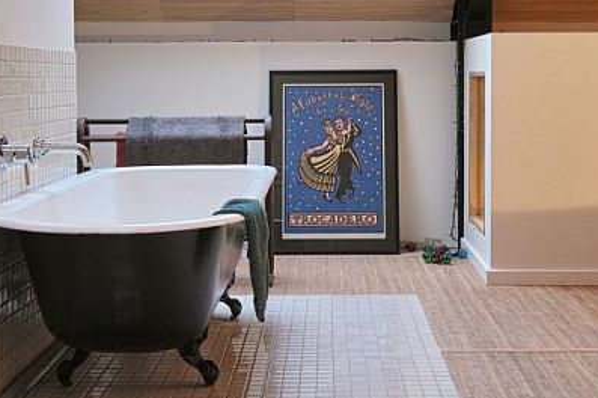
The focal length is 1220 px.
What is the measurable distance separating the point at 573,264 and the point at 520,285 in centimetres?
29

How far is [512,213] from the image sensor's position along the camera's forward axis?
6008 millimetres

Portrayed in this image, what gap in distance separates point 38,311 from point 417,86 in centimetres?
321

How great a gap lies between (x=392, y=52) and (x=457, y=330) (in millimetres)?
2535

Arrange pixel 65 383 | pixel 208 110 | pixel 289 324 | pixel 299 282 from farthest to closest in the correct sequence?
pixel 208 110 → pixel 299 282 → pixel 289 324 → pixel 65 383

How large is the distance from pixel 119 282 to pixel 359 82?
357 centimetres

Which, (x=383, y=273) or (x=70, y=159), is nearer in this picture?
(x=70, y=159)

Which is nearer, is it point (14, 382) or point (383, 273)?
point (14, 382)

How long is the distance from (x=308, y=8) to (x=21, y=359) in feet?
11.0

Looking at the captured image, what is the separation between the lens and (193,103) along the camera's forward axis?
7.17 meters

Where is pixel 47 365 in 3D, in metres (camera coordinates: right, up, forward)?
(-0.87, -0.58, 4.34)

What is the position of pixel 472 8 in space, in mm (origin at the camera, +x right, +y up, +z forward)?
(929, 1021, 6475)

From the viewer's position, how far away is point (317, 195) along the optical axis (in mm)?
6976

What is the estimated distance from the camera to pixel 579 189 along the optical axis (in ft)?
19.6

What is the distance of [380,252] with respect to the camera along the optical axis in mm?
6952

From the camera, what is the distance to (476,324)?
16.6 ft

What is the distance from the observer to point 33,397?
395cm

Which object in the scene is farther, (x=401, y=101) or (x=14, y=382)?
(x=401, y=101)

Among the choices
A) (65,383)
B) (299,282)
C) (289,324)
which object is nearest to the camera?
(65,383)

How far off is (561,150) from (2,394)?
3.11 meters

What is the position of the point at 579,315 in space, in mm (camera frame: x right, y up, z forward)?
(1208, -503, 5248)

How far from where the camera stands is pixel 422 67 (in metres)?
7.06

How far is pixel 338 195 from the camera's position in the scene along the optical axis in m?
6.99
